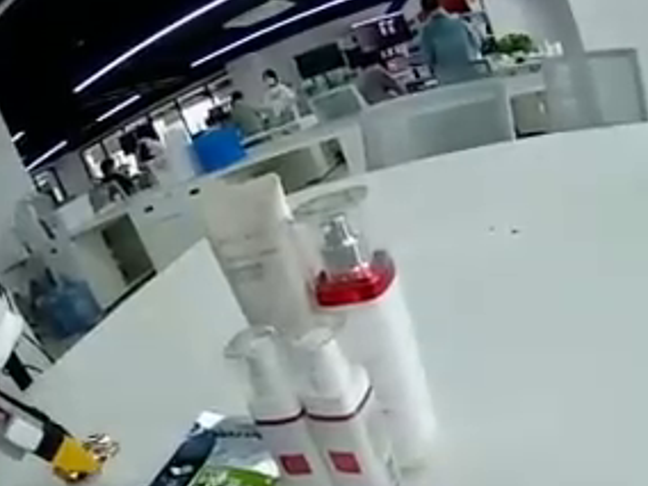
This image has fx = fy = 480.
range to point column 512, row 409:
28 cm
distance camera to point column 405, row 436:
25 cm
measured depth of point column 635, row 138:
80 cm
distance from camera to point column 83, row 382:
57 cm
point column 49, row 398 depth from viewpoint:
56 cm
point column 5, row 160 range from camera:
383 cm
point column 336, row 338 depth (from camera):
21 cm
